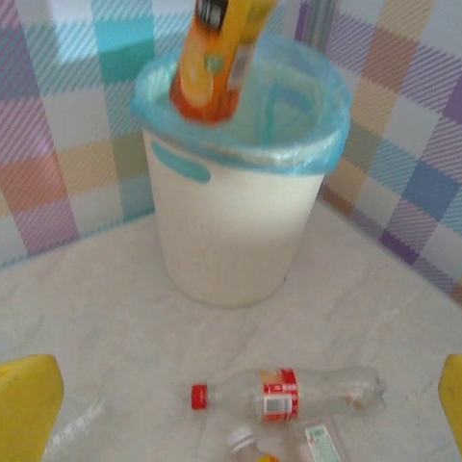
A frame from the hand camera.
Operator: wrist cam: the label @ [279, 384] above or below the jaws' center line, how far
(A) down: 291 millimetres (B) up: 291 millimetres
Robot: (A) down: 291 millimetres
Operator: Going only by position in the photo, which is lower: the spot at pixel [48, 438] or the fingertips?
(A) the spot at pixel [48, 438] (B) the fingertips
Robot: (A) the spot at pixel [48, 438]
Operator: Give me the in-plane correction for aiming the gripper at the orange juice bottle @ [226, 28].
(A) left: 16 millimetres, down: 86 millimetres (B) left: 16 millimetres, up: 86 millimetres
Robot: (B) left: 16 millimetres, up: 86 millimetres
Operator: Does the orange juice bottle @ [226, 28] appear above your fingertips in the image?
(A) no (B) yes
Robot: (B) yes
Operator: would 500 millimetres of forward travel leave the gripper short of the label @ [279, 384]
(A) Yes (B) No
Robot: (B) No
